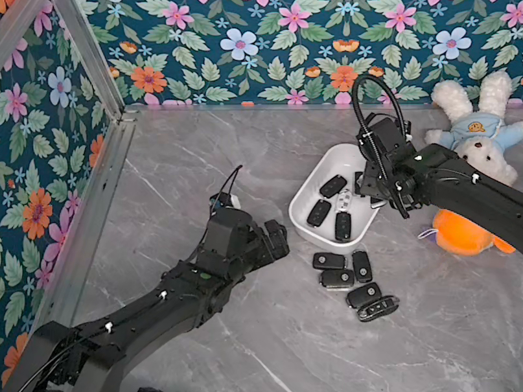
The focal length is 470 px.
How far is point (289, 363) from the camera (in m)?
0.838
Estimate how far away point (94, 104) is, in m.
1.181
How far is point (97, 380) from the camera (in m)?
0.428
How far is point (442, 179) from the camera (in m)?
0.635
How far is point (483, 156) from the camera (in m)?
1.010
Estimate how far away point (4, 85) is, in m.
0.849
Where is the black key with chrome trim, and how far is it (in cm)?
(382, 306), 88.3 cm
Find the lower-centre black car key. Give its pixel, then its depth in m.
(369, 293), 0.904 m
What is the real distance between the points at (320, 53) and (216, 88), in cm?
29.1
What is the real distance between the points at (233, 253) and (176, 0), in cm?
60.1
